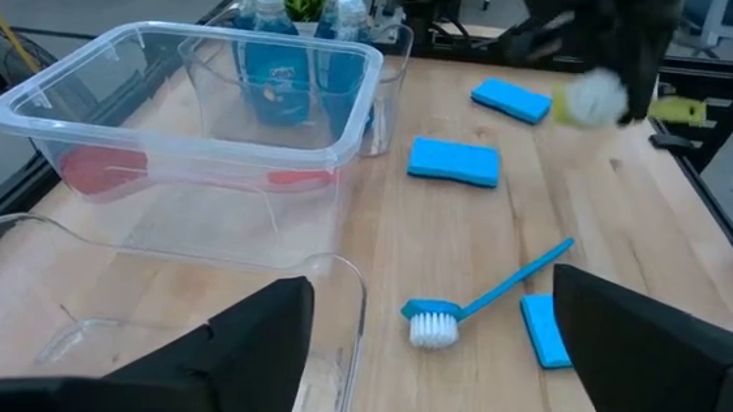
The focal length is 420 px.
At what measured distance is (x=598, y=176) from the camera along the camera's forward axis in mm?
502

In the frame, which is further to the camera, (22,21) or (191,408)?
(22,21)

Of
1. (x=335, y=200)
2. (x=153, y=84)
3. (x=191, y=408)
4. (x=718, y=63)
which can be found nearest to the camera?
(x=191, y=408)

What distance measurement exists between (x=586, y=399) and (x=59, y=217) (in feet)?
1.66

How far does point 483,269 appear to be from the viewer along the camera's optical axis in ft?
1.30

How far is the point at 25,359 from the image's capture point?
1.072 ft

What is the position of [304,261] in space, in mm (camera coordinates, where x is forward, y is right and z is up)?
(388, -56, -50)

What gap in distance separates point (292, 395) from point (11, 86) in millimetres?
1946

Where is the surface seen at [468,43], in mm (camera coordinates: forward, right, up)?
(735, 181, 286)

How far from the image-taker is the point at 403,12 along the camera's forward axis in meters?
0.72

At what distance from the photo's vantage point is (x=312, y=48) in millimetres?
417

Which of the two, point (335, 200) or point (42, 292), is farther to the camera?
point (42, 292)

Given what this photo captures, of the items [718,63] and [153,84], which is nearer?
[153,84]

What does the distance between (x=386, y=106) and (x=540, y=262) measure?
324mm

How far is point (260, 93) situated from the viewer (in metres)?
0.48

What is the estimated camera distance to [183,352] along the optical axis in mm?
67

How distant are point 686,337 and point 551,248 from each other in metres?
0.38

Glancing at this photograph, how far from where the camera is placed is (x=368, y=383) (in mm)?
315

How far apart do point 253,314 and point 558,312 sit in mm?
71

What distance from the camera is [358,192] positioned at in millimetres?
473

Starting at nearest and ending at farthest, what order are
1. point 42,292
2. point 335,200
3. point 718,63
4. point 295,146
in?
point 335,200
point 42,292
point 295,146
point 718,63

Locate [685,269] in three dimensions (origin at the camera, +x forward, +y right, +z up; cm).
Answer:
(39.8, 31.6, -6.3)

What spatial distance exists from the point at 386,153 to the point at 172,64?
25.5cm
